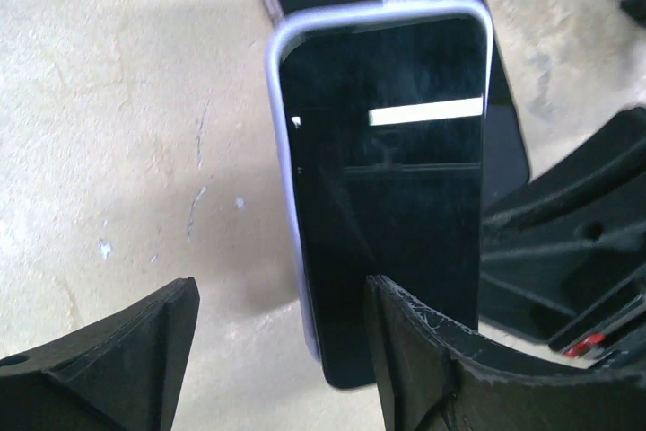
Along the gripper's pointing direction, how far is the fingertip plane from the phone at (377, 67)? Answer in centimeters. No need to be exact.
3 cm
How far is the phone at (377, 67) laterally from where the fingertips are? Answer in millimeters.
right 31 mm
